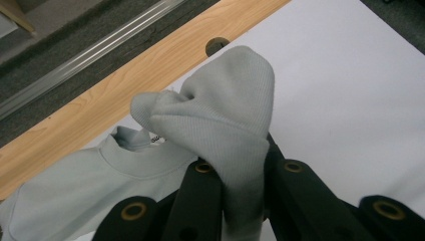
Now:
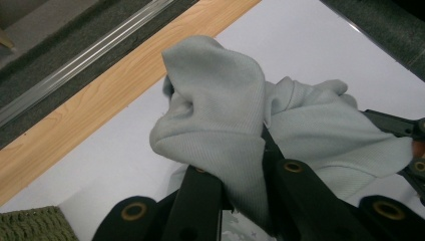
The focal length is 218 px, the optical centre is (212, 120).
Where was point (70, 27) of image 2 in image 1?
[90, 15]
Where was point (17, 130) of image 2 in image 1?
[33, 113]
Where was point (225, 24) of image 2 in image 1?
[256, 19]
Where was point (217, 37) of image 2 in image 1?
[249, 31]
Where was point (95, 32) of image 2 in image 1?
[114, 21]
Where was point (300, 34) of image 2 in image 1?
[336, 34]
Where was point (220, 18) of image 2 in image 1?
[251, 12]
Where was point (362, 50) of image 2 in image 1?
[402, 54]
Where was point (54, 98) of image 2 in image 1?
[70, 85]
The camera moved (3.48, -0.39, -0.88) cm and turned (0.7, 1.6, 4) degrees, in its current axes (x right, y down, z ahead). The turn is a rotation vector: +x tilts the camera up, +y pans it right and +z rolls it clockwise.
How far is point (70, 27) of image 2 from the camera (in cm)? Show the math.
Same point in image 1: (90, 15)
Lens distortion: small
Without the rotation = (90, 15) rotated by (-0.7, -1.6, -4) degrees = (76, 26)
Parallax in x = 76 - 70 = 6 px, too small to triangulate
Depth by eye ~ 117.6 cm
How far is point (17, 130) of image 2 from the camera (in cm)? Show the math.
Same point in image 1: (33, 113)
Lens distortion: small
Without the rotation = (33, 113) rotated by (-0.7, -1.6, -4) degrees = (23, 129)
Parallax in x = 23 - 17 = 6 px, too small to triangulate
Depth by eye ~ 105.6 cm
